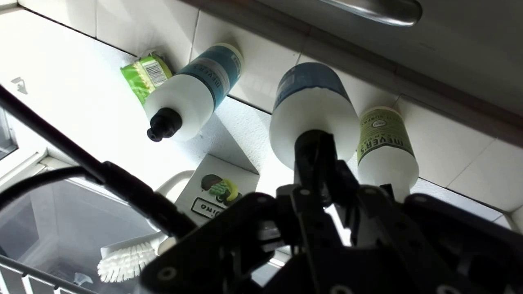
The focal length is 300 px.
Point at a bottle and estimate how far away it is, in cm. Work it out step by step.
Position in the image: (180, 105)
Edge pixels: (177, 72), (210, 116)
Apparent span = sqrt((210 - 177)^2 + (116 - 72)^2) = 55 px
Actual span ≈ 5.9 cm
Distance = focal length * actual span / apparent span = 300 * 5.9 / 55 = 32.2 cm
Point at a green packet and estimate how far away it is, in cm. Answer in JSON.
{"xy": [146, 74], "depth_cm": 46.1}
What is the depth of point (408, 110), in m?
0.434
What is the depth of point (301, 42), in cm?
44.5
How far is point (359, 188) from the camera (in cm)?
13.0
